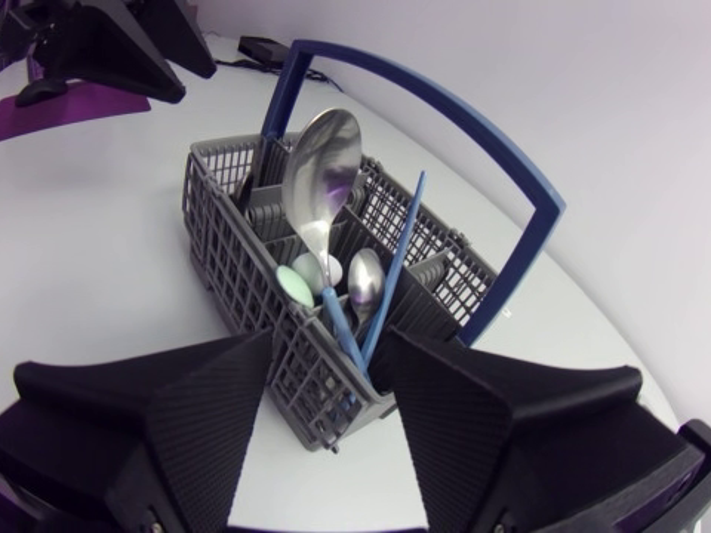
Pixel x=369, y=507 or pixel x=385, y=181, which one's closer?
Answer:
Pixel x=369, y=507
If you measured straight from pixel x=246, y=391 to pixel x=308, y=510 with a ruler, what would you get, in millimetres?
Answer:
154 millimetres
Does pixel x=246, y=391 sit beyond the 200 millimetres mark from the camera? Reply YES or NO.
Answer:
NO
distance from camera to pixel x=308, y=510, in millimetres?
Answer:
182 millimetres
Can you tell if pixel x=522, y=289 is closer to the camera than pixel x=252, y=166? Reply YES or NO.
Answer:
NO
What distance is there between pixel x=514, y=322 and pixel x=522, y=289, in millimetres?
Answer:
82 millimetres
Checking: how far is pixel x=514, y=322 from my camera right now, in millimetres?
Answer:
400 millimetres
